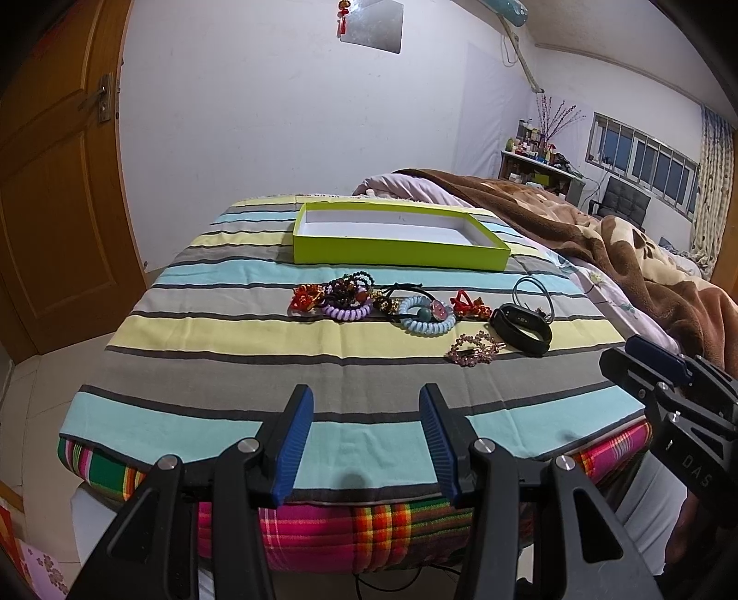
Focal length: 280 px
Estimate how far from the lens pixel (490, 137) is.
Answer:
Roughly 185.2 cm from the viewpoint.
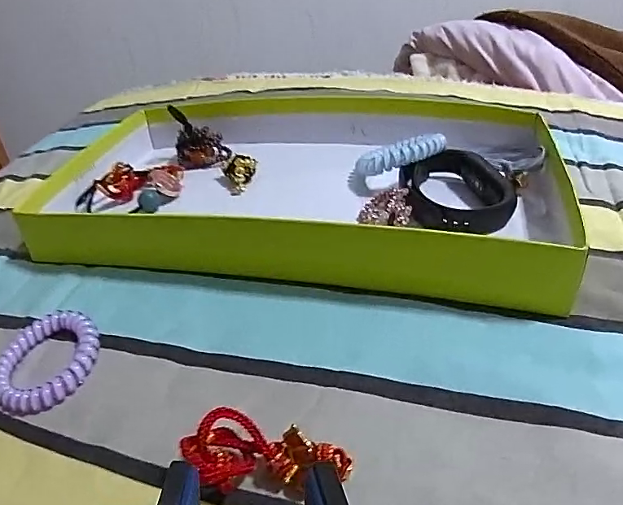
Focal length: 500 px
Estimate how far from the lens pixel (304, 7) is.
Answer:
Roughly 124.9 cm from the viewpoint.
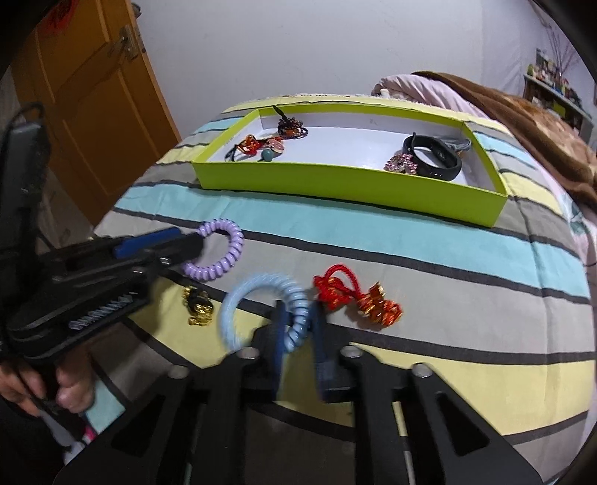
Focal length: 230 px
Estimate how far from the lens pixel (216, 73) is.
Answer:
Roughly 91.3 cm from the viewpoint.
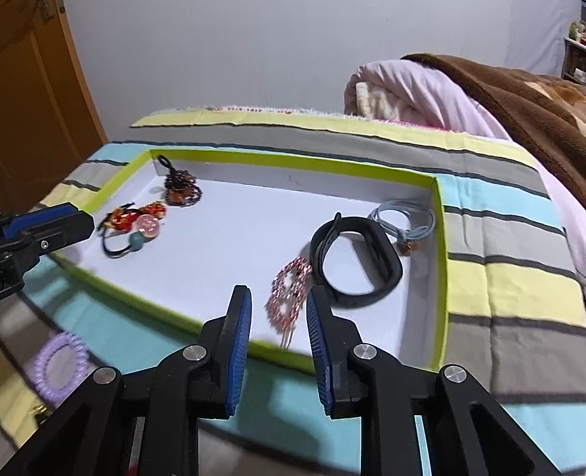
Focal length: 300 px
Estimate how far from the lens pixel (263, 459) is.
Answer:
Roughly 11.9 cm from the viewpoint.
